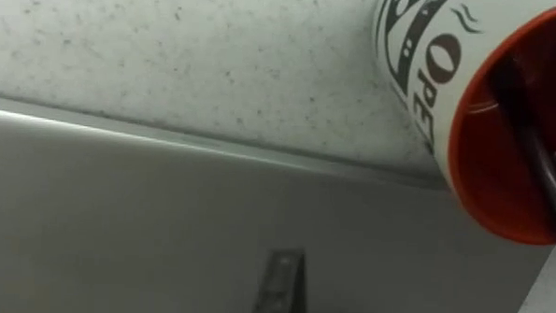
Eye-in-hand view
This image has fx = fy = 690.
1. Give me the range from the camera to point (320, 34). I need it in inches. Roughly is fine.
It's roughly 11 inches from the lens.
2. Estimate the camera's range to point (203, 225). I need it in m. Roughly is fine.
About 0.29 metres from the camera.
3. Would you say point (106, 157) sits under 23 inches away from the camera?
Yes.
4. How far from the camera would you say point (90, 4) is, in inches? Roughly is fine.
Approximately 10 inches.
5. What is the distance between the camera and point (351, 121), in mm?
295 millimetres, roughly.
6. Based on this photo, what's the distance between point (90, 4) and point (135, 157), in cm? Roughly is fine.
Around 6 centimetres.
